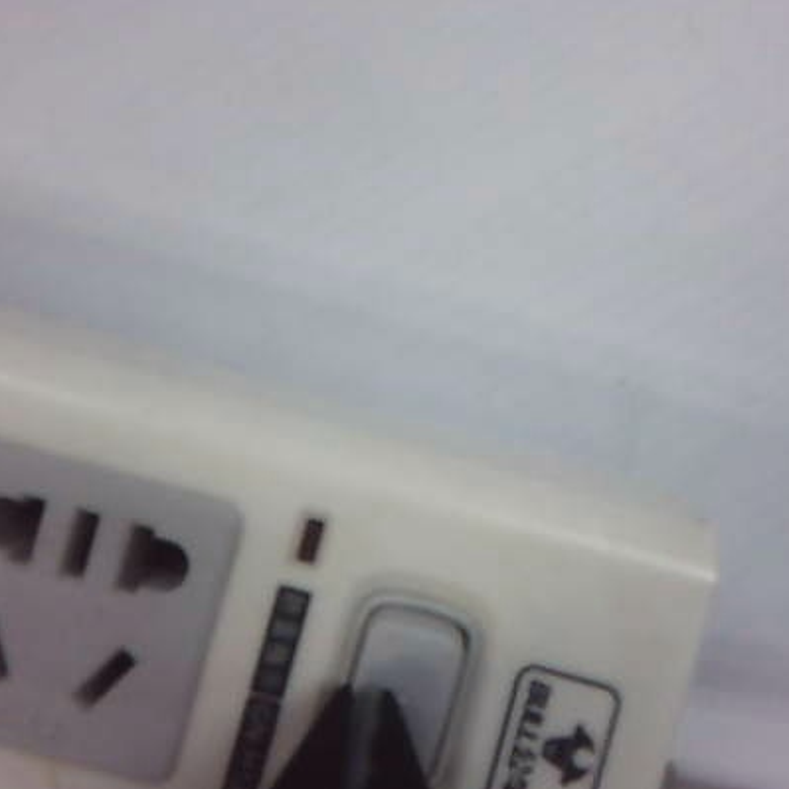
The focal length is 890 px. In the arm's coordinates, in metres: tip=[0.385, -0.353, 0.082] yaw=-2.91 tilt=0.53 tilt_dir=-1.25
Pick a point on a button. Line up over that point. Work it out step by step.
Button: pixel (404, 665)
Going straight down, the gripper lands at: (374, 679)
Gap right in the picture ≈ 0.003 m
Gap up in the picture ≈ 0.001 m
Picture right, in the arm's axes = (cos(yaw), sin(yaw)) = (cos(-2.91), sin(-2.91)) = (-0.973, -0.230)
Picture up, in the arm's axes = (-sin(yaw), cos(yaw)) = (0.230, -0.973)
Move = gap right × picture right + gap up × picture up = 0.003 × (-0.973, -0.230) + 0.001 × (0.230, -0.973) = (-0.003, -0.002) m
Target = tip + move = (0.385, -0.353) + (-0.003, -0.002) = (0.382, -0.355) m
Distance to move = √((-0.003)² + (-0.002)²) = 0.004 m
Lined up before the move (within 0.02 m)? 0.004 < 0.02, so yes
